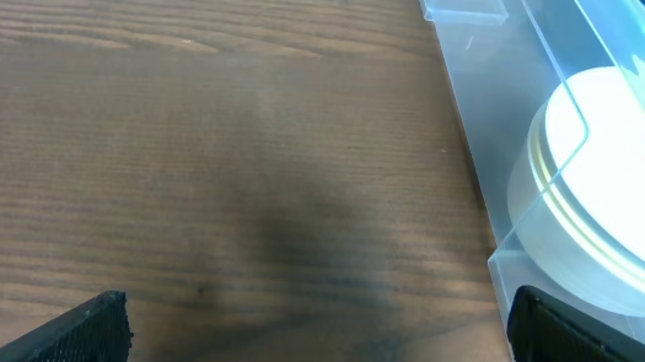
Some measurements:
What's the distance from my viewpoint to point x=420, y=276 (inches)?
8.3in
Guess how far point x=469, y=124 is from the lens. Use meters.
0.271m
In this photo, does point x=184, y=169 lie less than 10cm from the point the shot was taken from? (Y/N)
N
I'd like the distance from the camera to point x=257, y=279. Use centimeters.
20.0cm
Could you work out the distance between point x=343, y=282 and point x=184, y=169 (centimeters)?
10.9cm
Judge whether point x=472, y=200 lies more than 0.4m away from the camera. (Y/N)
N
